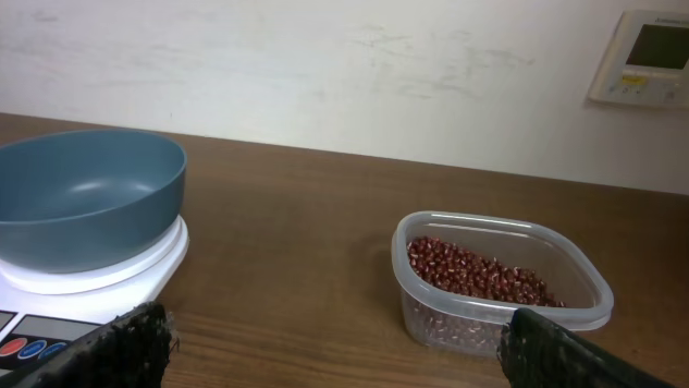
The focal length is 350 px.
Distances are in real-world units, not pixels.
Going straight from point (77, 20) to point (456, 362) covers 0.717 meters.
The camera sees point (605, 161) at a depth of 0.598 meters.
Ranking point (456, 362) and point (558, 123) by depth, the farther comes out as point (558, 123).
